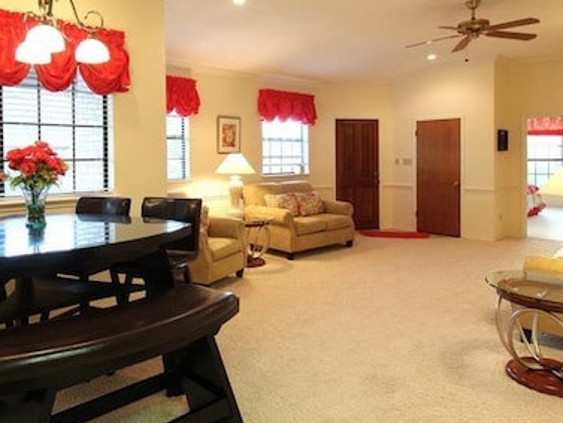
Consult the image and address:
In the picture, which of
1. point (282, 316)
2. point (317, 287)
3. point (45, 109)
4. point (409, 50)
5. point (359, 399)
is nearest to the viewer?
point (359, 399)

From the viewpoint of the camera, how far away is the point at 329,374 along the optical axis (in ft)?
9.17

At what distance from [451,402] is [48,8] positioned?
2.82 m

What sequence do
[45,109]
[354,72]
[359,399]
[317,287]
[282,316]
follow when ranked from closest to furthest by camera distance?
[359,399] < [45,109] < [282,316] < [317,287] < [354,72]

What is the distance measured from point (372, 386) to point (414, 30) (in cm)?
395

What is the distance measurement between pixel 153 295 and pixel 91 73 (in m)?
1.84

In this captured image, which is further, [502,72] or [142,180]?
[502,72]

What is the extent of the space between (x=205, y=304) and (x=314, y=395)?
3.12 feet

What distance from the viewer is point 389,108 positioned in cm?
803

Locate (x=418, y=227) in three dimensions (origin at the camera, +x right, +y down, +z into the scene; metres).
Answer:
(2.17, 0.24, 7.94)

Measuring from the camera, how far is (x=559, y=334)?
3.39 metres

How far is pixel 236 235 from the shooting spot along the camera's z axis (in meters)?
4.74

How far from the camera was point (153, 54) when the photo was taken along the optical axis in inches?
137

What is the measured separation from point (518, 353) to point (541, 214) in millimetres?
8589

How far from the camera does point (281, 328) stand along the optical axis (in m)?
3.47

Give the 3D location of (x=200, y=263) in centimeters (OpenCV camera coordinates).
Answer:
(-77, 48, 424)

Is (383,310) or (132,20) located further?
(383,310)

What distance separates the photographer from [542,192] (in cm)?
279

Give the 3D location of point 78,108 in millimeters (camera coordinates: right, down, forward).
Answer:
(-1534, -779, 3206)

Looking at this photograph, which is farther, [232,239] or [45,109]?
[232,239]

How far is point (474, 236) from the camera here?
24.0ft

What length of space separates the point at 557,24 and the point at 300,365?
4.68m

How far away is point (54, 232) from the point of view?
77.0 inches
